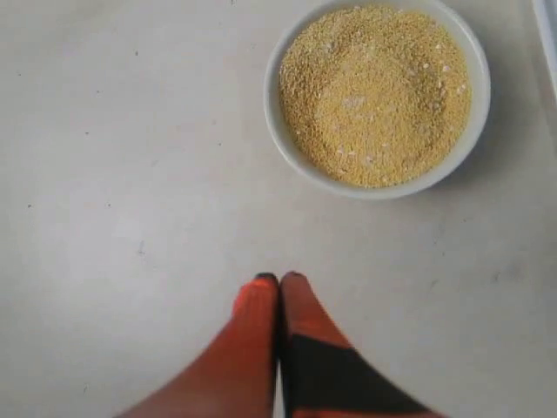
- What is the distance between the camera and the surface at column 514, row 306 (m)?
- 0.275 m.
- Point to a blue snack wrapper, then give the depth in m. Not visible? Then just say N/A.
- N/A
- Find a bowl and give the pixel. Not visible? Then just say N/A.
- column 283, row 131
- I want to know how far the surface at column 160, row 64 is from the camera. I need it in m.
- 0.326 m.
